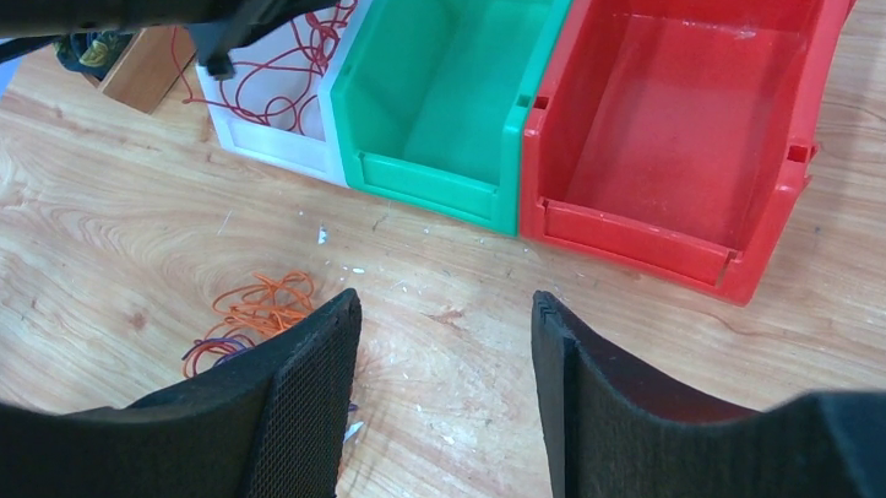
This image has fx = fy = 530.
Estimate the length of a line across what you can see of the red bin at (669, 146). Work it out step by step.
Physical span ≈ 12.1 cm
Edges: (556, 47), (814, 129)
Span in pixels = √((814 − 556)² + (129 − 47)²) = 271 px
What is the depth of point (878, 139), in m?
0.275
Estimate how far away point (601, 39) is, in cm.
29.6
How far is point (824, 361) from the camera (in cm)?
25.5
